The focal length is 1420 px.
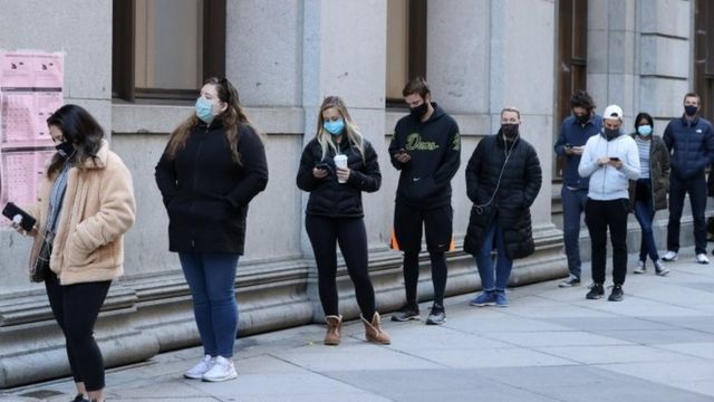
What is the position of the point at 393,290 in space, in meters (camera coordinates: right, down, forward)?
(0.31, 0.77, 12.17)

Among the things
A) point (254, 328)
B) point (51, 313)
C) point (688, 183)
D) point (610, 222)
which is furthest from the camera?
point (688, 183)

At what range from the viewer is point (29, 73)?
28.5 ft

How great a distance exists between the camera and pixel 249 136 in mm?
8562

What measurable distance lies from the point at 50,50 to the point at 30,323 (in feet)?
5.56

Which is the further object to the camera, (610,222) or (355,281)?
(610,222)

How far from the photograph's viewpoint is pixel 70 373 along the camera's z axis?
29.1ft

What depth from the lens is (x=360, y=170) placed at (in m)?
10.0

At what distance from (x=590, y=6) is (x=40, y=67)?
10558mm

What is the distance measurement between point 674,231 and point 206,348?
954 cm

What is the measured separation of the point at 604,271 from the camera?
13258 millimetres

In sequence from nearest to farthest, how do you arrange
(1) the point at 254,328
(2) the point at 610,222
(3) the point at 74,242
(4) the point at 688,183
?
(3) the point at 74,242 → (1) the point at 254,328 → (2) the point at 610,222 → (4) the point at 688,183

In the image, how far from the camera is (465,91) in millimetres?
14141

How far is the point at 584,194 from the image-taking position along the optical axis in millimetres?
14094

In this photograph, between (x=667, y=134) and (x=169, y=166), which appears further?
(x=667, y=134)

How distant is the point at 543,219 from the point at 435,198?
417 centimetres

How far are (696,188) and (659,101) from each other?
1.79m

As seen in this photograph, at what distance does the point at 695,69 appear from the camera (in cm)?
2134

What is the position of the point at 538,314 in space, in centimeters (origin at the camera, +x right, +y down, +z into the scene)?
(157, 98, 1226)

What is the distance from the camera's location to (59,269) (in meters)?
7.43

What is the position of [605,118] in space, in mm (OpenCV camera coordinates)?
(2252, -744, 12859)

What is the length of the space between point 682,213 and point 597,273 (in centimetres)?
545
